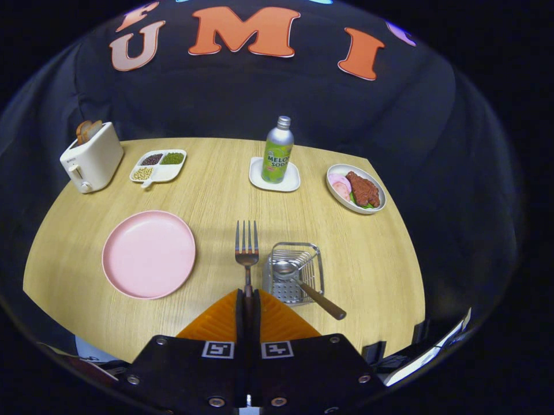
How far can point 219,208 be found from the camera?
41.0cm

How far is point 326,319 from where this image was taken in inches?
10.93

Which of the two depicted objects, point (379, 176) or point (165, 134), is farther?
point (379, 176)

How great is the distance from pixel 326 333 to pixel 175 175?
1.765ft

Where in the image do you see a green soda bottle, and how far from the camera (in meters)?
[278,151], 0.406 meters

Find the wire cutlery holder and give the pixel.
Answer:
(295, 272)

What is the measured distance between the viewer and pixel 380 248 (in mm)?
417

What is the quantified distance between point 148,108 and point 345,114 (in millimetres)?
765

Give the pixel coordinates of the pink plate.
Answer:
[148,254]

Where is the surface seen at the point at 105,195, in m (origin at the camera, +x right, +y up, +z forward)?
(-0.466, 0.046, 0.360)

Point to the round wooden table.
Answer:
[216, 196]

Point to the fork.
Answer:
(246, 248)

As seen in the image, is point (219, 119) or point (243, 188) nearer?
point (243, 188)

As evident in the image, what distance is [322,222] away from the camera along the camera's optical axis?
1.441 ft

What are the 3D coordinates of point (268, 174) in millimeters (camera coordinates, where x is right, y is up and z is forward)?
(-21, 95, 472)

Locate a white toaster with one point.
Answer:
(92, 159)

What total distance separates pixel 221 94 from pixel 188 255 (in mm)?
593

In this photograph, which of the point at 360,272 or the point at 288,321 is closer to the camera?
the point at 288,321

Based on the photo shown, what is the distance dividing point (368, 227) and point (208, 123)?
0.67m

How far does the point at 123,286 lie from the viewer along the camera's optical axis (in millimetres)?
229

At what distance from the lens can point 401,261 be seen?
0.40 m

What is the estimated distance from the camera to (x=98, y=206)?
1.094 ft

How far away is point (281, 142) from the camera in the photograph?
0.39 metres
